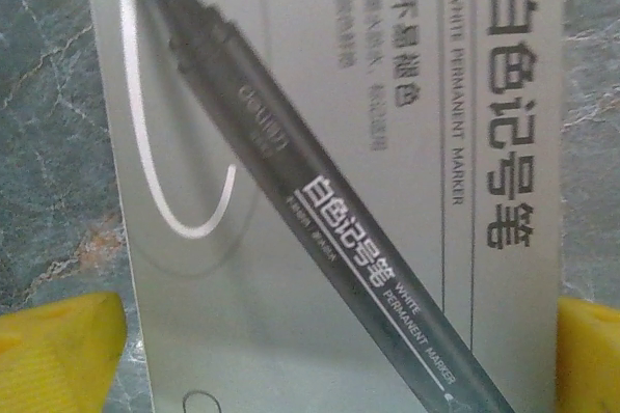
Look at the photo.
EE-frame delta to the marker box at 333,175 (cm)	right 0.1, then up 3.9, then back 0.6
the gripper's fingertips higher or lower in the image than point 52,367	higher
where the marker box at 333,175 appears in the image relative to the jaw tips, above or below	above
